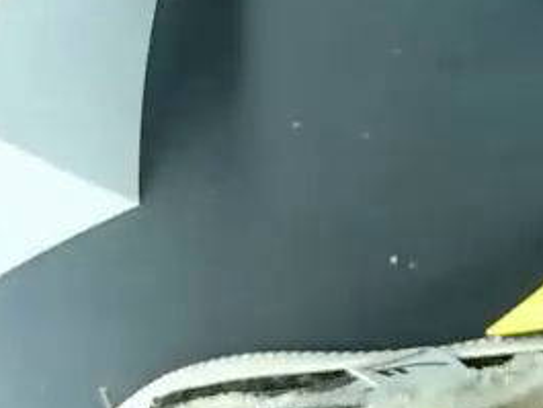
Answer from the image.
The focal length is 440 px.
From the viewpoint of this photo, the spot at pixel 80,240 is 27.9 centimetres away.
Ranking the spot at pixel 64,279 and the spot at pixel 119,402 by depth, the farther comes out as the spot at pixel 64,279.
Of the two, the spot at pixel 492,195 and the spot at pixel 414,398, the one nearest the camera is the spot at pixel 414,398.
The estimated distance from the spot at pixel 414,398 to the spot at pixel 492,195 is 11.3 centimetres.
